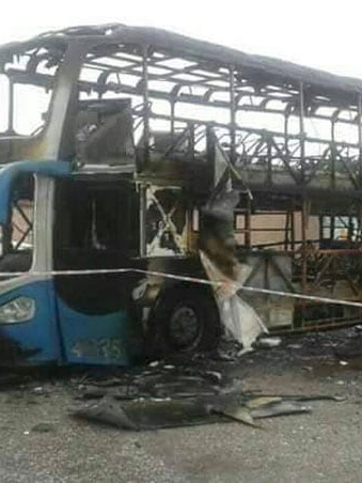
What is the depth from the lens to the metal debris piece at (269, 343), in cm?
1067.2
